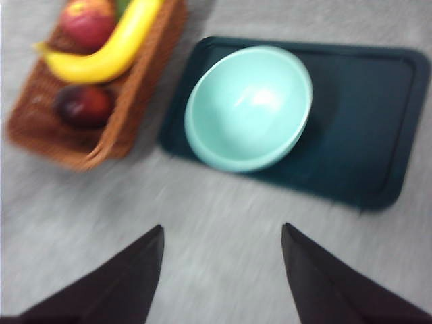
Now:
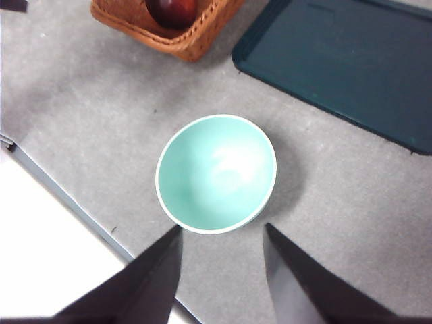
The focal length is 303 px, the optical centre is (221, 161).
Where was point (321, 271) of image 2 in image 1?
on the gripper
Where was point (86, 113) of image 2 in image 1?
[32, 240]
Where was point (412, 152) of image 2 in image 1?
[361, 212]
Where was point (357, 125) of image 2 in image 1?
[299, 192]
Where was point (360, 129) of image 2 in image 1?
[302, 196]
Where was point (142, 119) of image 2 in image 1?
[87, 235]
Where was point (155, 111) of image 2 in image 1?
[98, 221]
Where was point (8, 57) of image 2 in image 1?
out of view
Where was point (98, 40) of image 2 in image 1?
[29, 154]
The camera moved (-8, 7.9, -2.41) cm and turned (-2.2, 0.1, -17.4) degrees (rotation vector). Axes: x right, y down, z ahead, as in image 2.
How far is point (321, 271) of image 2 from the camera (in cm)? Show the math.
Match in image 1: it moves with the camera, so can't triangulate
Depth by eye ≈ 8.5 cm
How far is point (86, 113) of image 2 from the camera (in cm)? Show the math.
Match in image 1: (32, 240)
Lens distortion: small
Without the rotation = (32, 240) rotated by (2.2, -0.1, 17.4) degrees = (19, 168)
Parallax in x = 19 − 86 = -67 px
Pixels from centre = 19 − 221 = -202 px
Depth = (focal length × move right − pixels from centre × move ahead) / parallax = (303 × (-8) − (-202) × (-2.41)) / (-67) = (-2424 − 486.82) / (-67) = -2910.82 / (-67) = 43.4 cm
